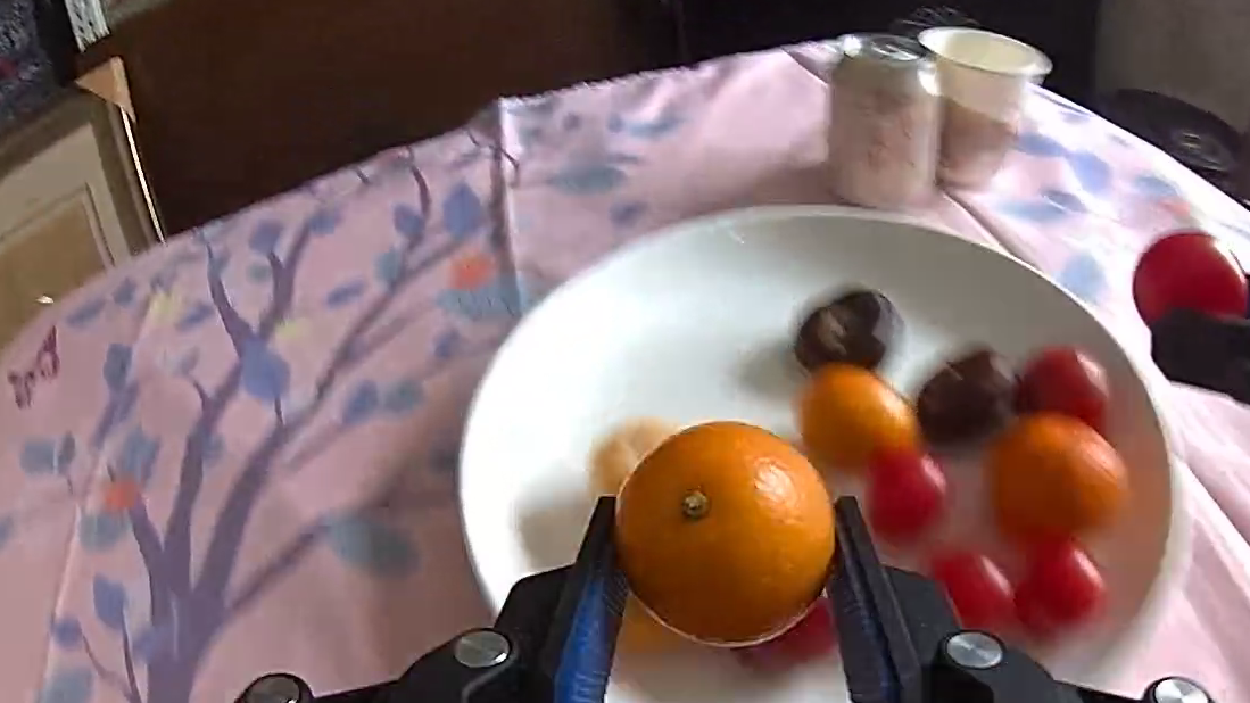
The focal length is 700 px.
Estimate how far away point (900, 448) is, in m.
0.231
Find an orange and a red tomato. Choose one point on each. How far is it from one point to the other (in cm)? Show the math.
Orange: pixel (725, 519), depth ≈ 10.0 cm
Red tomato: pixel (1186, 267), depth ≈ 13.8 cm
Gap in the image plane ≈ 11.7 cm
Depth gap = 13.8 − 10.0 = 3.8 cm
Total distance = √(gap in the image plane² + depth gap²) = √(11.7² + 3.8²) = 12.3 cm
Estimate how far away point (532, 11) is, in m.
0.947
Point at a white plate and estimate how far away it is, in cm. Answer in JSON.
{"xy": [680, 329], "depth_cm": 30.5}
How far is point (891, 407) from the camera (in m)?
0.237
